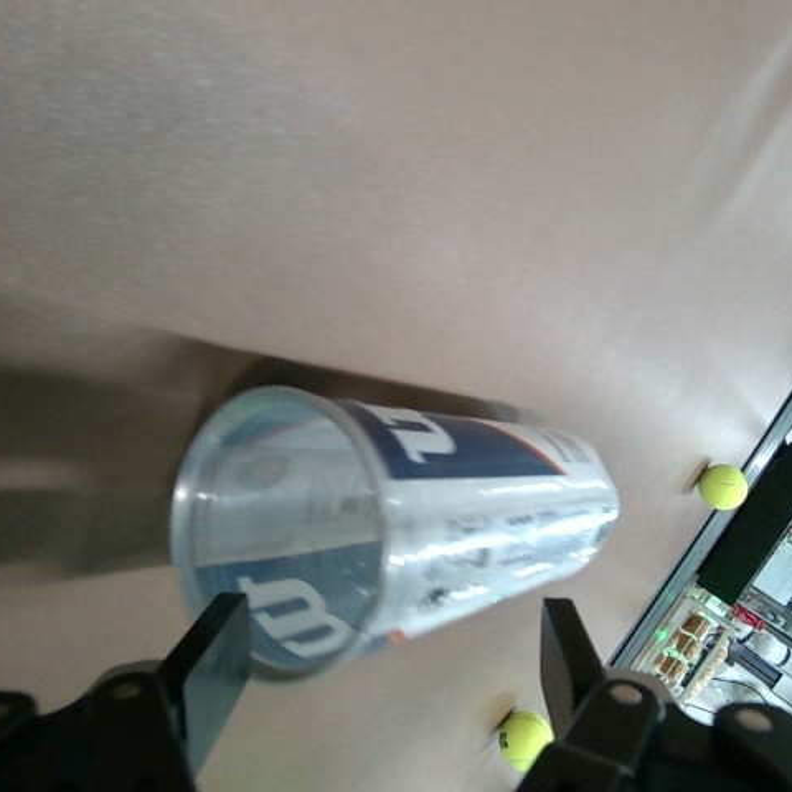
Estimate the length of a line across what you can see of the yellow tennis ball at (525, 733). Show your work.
True size ≈ 6.9 cm
Edges: (506, 758), (540, 715)
Apparent size = √((540 - 506)² + (758 - 715)²) = 55 px
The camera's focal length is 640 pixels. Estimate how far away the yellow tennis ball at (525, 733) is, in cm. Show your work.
Distance = focal length × true size / apparent size = 640 × 6.9 / 55 = 80.3 cm
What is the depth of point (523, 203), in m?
0.237
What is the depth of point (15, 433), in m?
0.137
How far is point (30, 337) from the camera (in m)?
0.128
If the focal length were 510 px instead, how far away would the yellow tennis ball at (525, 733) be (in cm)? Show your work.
Distance = focal length × true size / apparent size = 510 × 6.9 / 55 = 64.0 cm
